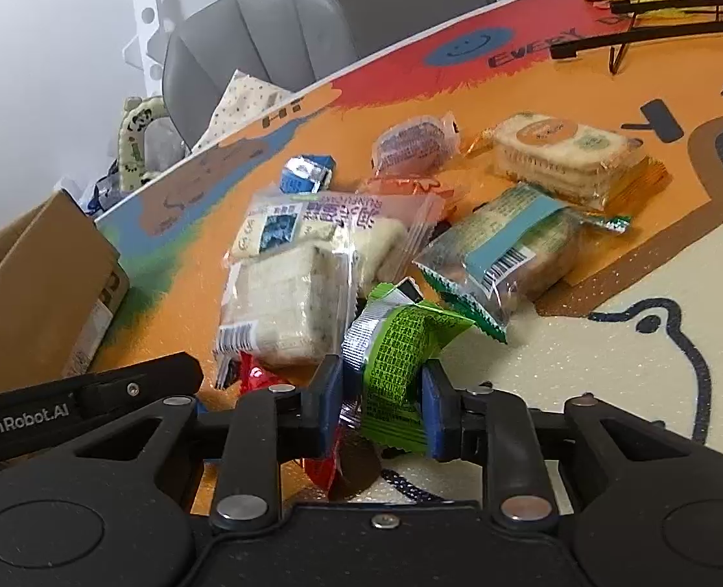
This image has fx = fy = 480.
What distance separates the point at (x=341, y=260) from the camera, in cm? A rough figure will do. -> That's 21 cm.
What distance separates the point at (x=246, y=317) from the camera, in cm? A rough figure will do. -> That's 21 cm.
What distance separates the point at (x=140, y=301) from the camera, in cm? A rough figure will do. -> That's 35 cm.
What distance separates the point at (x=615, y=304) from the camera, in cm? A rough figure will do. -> That's 17 cm.
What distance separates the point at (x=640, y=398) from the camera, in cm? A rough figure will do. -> That's 14 cm.
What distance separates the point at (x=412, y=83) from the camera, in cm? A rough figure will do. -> That's 42 cm.
